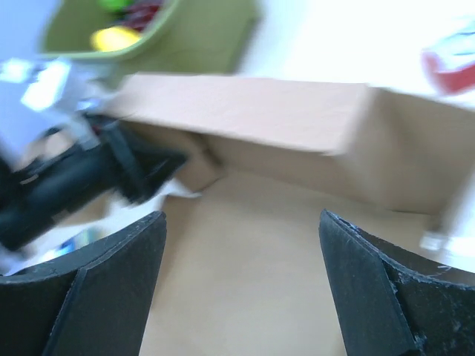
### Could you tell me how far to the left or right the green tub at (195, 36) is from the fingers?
left 6.3 centimeters

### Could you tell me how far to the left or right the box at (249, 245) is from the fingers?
right 0.9 centimeters

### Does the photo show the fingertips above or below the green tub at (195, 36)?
below

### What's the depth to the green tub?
~38.6 centimeters

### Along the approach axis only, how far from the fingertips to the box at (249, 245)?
~9.7 centimeters

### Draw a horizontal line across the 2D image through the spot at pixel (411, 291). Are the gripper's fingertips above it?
yes

